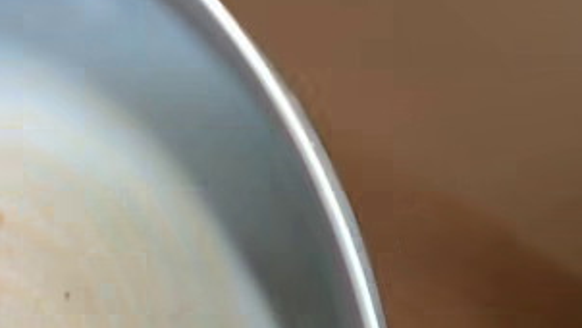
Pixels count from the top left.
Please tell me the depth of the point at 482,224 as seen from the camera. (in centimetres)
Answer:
63.4 cm
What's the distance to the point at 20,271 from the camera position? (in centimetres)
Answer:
13.7 cm
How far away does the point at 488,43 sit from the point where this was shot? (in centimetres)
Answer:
48.3 cm
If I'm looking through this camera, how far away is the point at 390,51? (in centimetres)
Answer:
50.4 cm
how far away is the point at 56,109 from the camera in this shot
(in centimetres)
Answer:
12.9 cm
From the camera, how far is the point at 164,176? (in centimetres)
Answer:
12.2 cm
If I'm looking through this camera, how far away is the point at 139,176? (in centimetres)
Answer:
12.4 cm
